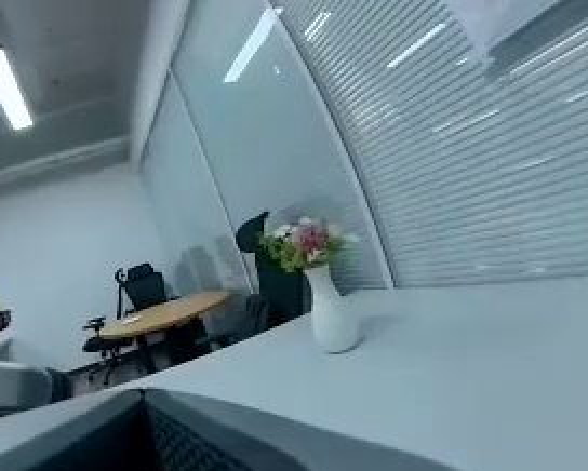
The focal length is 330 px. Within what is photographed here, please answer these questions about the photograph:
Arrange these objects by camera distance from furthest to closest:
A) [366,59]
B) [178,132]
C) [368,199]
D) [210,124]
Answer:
1. [178,132]
2. [210,124]
3. [368,199]
4. [366,59]

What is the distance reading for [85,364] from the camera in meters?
3.460

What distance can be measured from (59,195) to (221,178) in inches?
120.51

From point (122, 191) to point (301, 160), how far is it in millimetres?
3596

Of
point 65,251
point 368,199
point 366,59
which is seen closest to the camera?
point 366,59

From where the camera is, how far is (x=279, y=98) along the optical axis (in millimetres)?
1371

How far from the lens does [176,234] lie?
132.82 inches

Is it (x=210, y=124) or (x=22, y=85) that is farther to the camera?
(x=22, y=85)

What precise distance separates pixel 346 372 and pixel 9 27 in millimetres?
3741

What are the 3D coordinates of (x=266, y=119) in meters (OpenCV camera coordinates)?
(-0.104, -0.532, 1.498)

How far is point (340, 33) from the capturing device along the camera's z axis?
1.023 meters

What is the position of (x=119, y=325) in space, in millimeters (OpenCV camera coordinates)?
(-1270, 706, 2177)

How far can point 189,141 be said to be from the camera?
7.611ft

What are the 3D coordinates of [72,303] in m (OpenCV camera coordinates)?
(-2.790, 0.930, 3.500)

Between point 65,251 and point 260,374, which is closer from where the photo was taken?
point 260,374

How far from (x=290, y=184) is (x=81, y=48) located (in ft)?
10.412

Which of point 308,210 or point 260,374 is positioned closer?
point 260,374

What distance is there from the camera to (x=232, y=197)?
2.024 meters

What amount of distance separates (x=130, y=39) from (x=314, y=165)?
2480 millimetres

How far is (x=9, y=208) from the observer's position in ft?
10.475

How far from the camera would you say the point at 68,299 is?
3480 millimetres

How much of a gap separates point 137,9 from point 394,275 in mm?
2690

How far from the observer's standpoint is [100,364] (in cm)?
348.6
